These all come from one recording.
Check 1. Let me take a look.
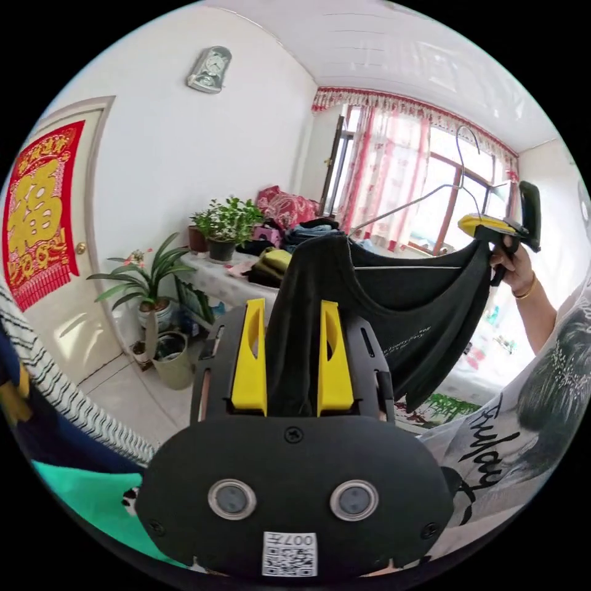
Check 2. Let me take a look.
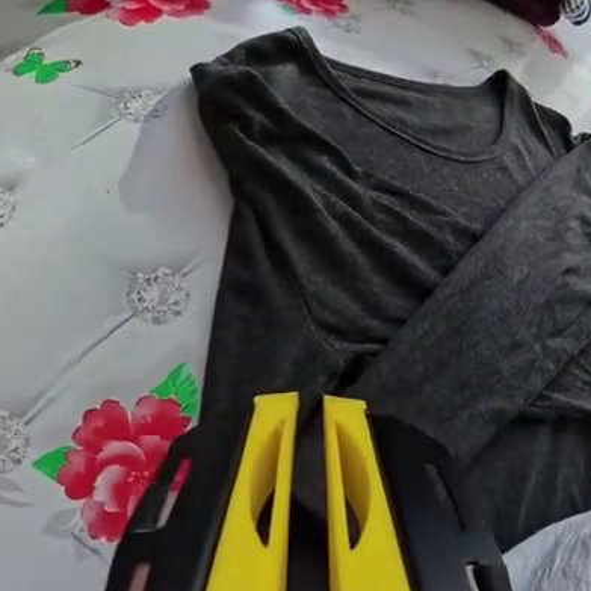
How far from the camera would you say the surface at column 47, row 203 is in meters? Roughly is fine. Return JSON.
{"result_m": 0.24}
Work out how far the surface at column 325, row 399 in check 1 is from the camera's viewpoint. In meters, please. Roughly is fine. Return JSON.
{"result_m": 0.06}
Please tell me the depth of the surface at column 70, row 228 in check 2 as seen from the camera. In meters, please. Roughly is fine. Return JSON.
{"result_m": 0.24}
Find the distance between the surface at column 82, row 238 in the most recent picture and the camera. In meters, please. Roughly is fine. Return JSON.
{"result_m": 0.24}
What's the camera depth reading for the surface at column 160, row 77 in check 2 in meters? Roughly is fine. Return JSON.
{"result_m": 0.31}
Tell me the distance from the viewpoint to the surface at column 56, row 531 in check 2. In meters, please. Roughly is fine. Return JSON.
{"result_m": 0.18}
